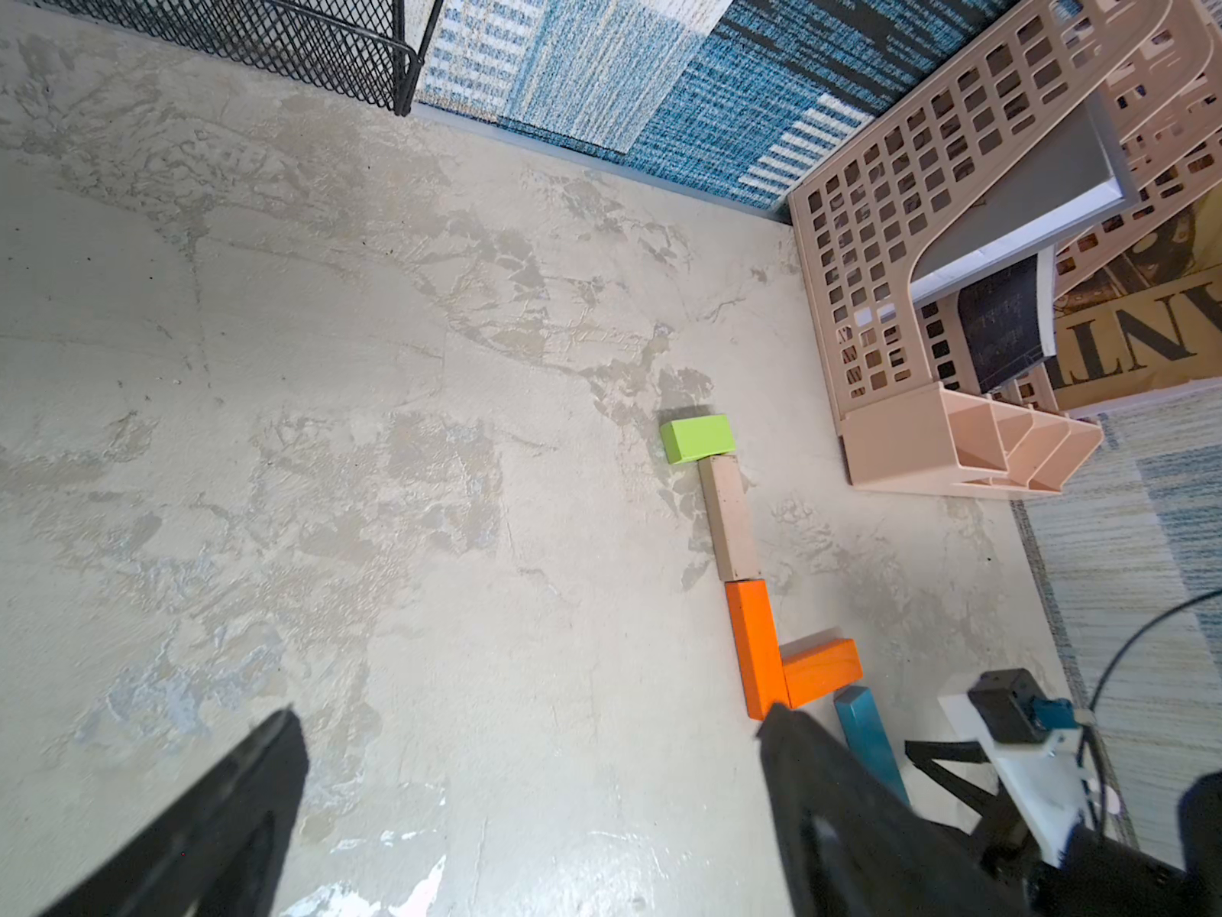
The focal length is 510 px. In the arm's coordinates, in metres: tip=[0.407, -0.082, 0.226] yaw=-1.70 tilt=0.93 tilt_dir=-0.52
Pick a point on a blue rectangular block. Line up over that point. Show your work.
Blue rectangular block: at (857, 711)
Where the gripper would land: (375, 685)
Error right in the picture ≈ 0.371 m
Error up in the picture ≈ -0.026 m
Picture right, in the arm's axes = (cos(yaw), sin(yaw)) = (cos(-1.70), sin(-1.70)) = (-0.129, -0.992)
Picture up, in the arm's axes = (-sin(yaw), cos(yaw)) = (0.992, -0.129)
Move = error right · picture right + error up · picture up = 0.371 · (-0.129, -0.992) + (-0.026) · (0.992, -0.129) = (-0.074, -0.365) m
New position = tip + move = (0.407, -0.082) + (-0.074, -0.365) = (0.333, -0.447) m
Length of the move = √((-0.074)² + (-0.365)²) = 0.372 m
Already lined up (within 0.02 m)? 0.372 ≥ 0.02, so no
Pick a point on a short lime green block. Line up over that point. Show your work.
Short lime green block: at (694, 437)
Where the gripper would land: (375, 685)
Error right in the picture ≈ 0.213 m
Error up in the picture ≈ 0.160 m
Picture right, in the arm's axes = (cos(yaw), sin(yaw)) = (cos(-1.70), sin(-1.70)) = (-0.129, -0.992)
Picture up, in the arm's axes = (-sin(yaw), cos(yaw)) = (0.992, -0.129)
Move = error right · picture right + error up · picture up = 0.213 · (-0.129, -0.992) + 0.160 · (0.992, -0.129) = (0.131, -0.232) m
New position = tip + move = (0.407, -0.082) + (0.131, -0.232) = (0.538, -0.314) m
Length of the move = √(0.131² + (-0.232)²) = 0.266 m
Already lined up (within 0.02 m)? 0.266 ≥ 0.02, so no
